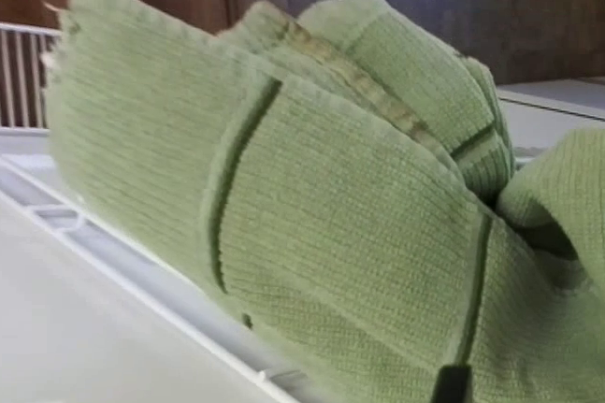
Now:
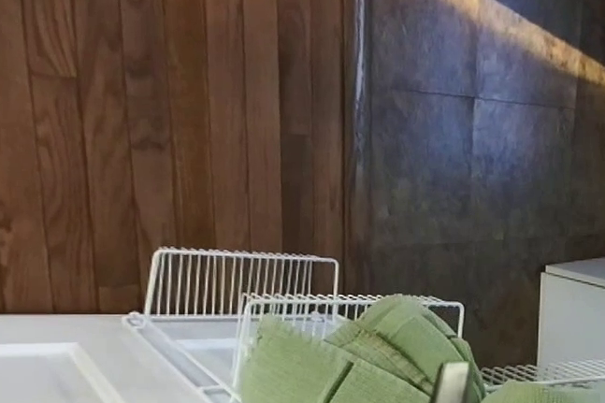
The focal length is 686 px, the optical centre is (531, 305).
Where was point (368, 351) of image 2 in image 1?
[309, 65]
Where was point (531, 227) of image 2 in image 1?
[467, 37]
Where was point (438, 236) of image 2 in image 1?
hidden
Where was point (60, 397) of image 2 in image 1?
out of view
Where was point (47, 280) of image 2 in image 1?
out of view
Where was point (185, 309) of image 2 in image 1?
[12, 118]
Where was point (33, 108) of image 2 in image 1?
out of view
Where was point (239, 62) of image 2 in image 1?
out of view
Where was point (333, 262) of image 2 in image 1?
hidden
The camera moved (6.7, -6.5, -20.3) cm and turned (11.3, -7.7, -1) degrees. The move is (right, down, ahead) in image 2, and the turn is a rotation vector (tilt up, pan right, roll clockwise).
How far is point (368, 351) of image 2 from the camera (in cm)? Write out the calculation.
Same point in image 1: (309, 65)
Lens distortion: small
Without the rotation = (309, 65) rotated by (-11.3, 7.7, 1) degrees = (418, 211)
Disparity in y = 211 − 351 = -140 px
Pixels from centre = 211 − 305 = -94 px
Depth = (focal length × move down − pixels from centre × move ahead) / disparity = (686 × (-6.5) − (-94) × (-20.3)) / (-140) = (-4459 − 1908.2) / (-140) = -6367.2 / (-140) = 45.5 cm
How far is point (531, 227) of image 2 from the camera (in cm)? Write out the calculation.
Same point in image 1: (467, 37)
Lens distortion: small
Without the rotation = (467, 37) rotated by (-11.3, 7.7, 1) degrees = (564, 184)
Disparity in y = 184 − 227 = -43 px
Pixels from centre = 184 − 305 = -121 px
Depth = (focal length × move down − pixels from centre × move ahead) / disparity = (686 × (-6.5) − (-121) × (-20.3)) / (-43) = (-4459 − 2456.3) / (-43) = -6915.3 / (-43) = 160.8 cm
